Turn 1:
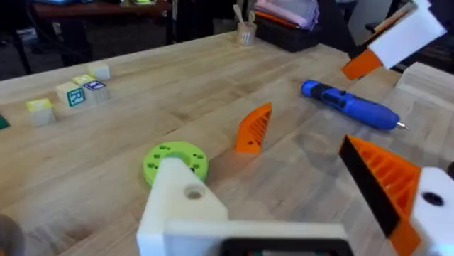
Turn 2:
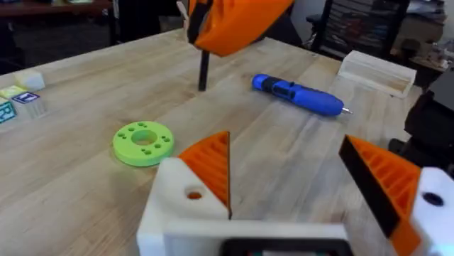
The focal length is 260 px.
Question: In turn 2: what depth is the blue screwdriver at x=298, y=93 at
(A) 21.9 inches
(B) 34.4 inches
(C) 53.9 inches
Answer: (A) 21.9 inches

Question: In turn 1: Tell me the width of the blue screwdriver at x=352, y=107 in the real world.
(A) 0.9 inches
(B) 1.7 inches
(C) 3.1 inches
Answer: (B) 1.7 inches

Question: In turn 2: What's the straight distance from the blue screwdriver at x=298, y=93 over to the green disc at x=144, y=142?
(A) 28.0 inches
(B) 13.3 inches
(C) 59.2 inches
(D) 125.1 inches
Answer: (B) 13.3 inches

